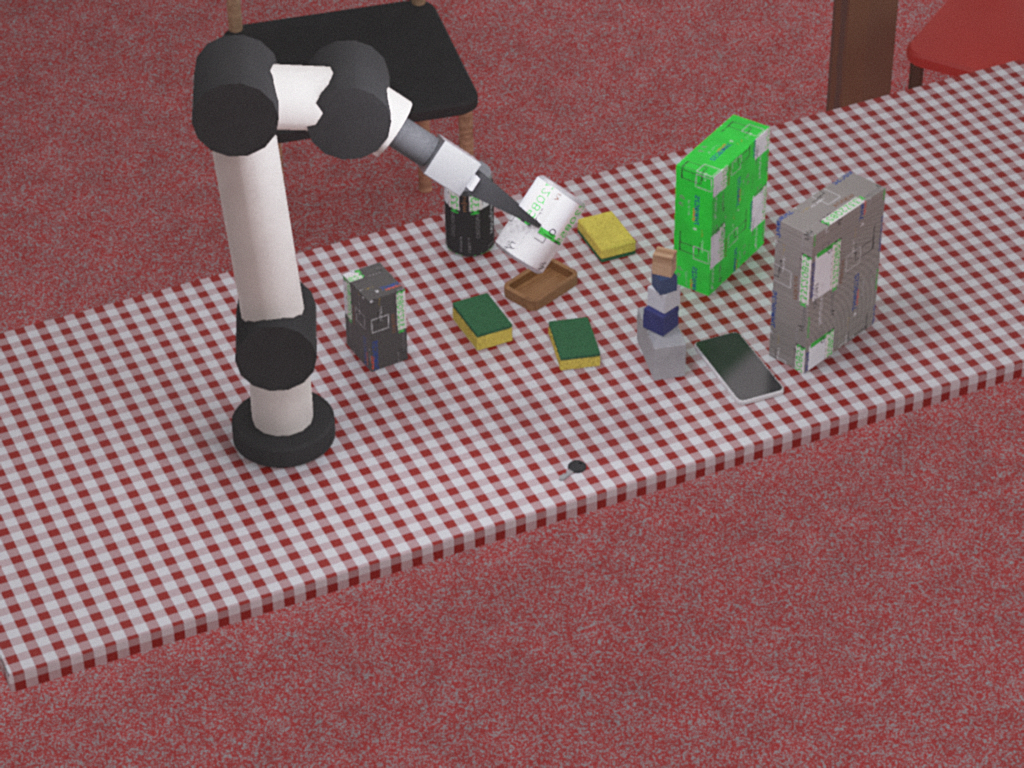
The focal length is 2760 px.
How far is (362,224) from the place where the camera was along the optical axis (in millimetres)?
5820

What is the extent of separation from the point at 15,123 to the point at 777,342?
108.27 inches

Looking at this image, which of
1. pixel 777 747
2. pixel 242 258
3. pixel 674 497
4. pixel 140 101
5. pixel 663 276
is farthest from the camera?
pixel 140 101

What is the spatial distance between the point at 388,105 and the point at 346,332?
532mm

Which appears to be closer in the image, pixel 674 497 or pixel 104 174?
pixel 674 497

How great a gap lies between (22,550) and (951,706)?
1778 millimetres

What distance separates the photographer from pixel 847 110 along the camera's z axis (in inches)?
174.22

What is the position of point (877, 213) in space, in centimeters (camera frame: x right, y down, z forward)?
(50.9, -23.8, 384.2)

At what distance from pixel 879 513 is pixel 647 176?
3.513 feet

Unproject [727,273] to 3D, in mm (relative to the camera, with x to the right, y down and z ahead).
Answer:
(317, -163, 4059)

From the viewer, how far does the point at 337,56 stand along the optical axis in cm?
350.7

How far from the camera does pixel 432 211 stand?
585.6cm

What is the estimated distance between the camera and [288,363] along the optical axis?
143.05 inches

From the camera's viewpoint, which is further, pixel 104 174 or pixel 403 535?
pixel 104 174

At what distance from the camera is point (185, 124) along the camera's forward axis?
6.136 meters

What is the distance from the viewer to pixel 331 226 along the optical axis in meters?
5.815

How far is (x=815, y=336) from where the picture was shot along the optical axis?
3861 millimetres
